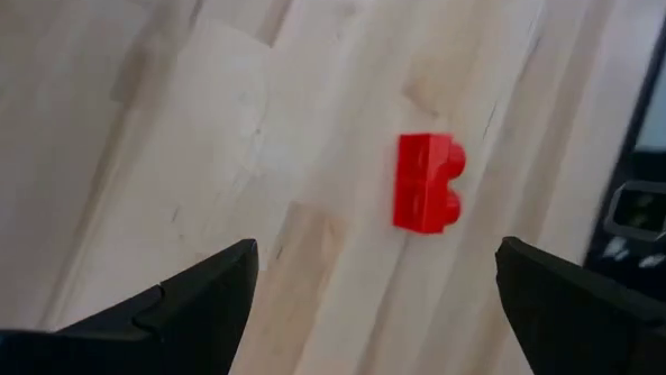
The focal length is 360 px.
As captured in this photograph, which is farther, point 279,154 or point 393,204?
point 393,204

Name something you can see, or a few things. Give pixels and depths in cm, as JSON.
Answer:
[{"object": "small red two-stud block", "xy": [428, 183], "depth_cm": 22.2}]

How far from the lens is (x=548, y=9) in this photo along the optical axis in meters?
0.283

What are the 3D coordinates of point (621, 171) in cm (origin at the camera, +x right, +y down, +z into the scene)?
(26.7, -1.5, 32.6)

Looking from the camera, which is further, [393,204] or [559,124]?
[559,124]

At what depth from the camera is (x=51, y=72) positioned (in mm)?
179

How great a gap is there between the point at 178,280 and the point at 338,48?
0.187m

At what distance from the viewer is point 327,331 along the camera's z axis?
0.791 ft

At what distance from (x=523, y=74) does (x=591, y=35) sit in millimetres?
85

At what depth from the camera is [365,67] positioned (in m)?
0.234

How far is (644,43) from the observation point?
1.069 ft

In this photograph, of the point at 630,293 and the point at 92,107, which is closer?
the point at 630,293

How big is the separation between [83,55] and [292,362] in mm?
210

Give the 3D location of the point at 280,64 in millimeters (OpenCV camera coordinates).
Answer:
(-31, -73, 216)

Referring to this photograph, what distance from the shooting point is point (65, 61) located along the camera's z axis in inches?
7.11

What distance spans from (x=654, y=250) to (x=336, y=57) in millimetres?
294

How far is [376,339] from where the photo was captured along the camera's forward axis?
0.835 feet

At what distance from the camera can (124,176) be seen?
19.4 cm
